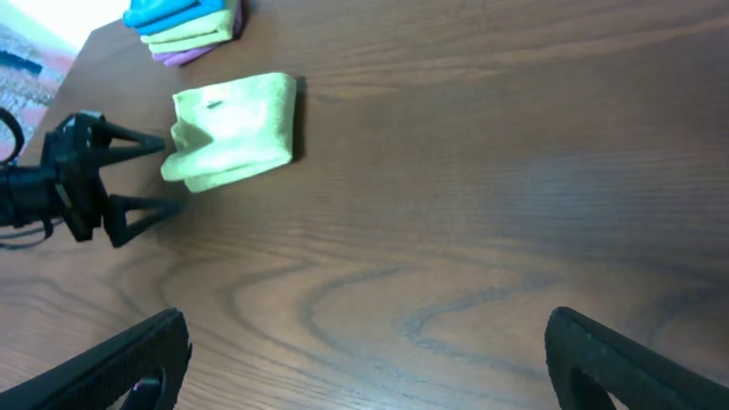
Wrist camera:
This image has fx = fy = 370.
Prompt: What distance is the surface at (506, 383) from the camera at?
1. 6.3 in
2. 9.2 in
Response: 2

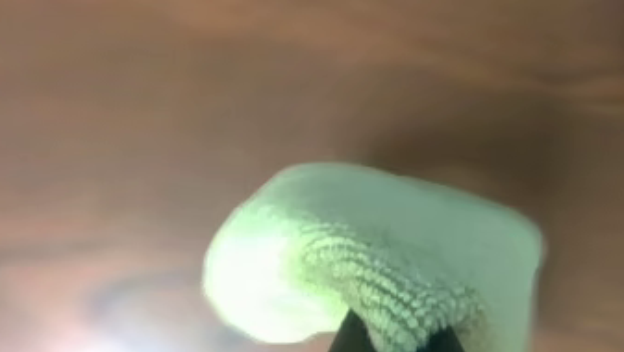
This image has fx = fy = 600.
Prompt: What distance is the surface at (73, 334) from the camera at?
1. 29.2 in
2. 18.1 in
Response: 2

